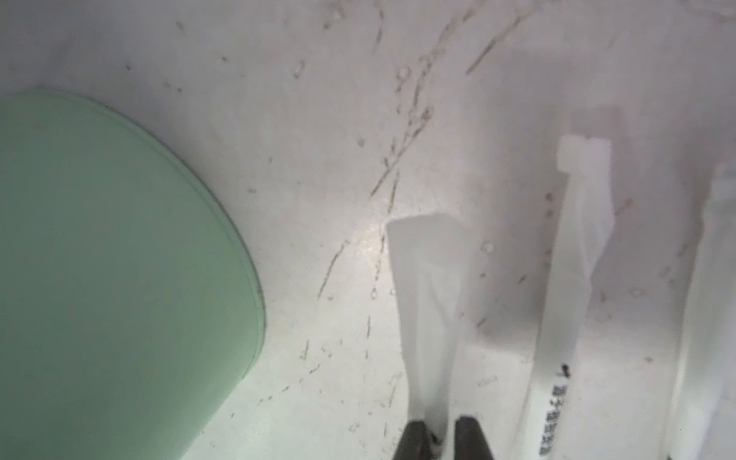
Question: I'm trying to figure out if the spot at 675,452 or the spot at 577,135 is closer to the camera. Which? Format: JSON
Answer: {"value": "spot at 577,135"}

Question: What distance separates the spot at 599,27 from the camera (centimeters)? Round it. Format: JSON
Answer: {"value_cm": 6}

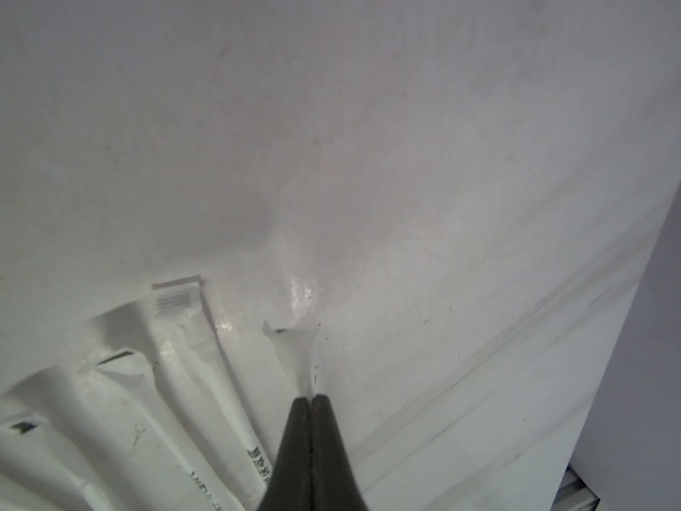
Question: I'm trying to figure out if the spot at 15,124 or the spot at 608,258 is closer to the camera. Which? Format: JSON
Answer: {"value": "spot at 15,124"}

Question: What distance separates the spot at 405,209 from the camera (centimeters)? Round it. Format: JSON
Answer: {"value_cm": 11}

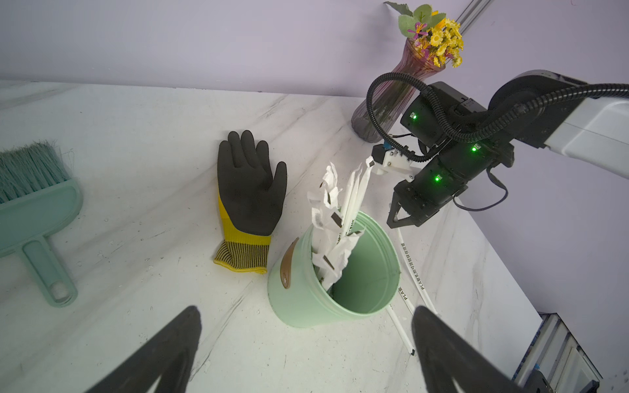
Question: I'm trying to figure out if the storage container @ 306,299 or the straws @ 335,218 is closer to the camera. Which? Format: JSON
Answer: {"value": "straws"}

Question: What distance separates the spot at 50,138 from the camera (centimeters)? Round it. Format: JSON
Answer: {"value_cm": 30}

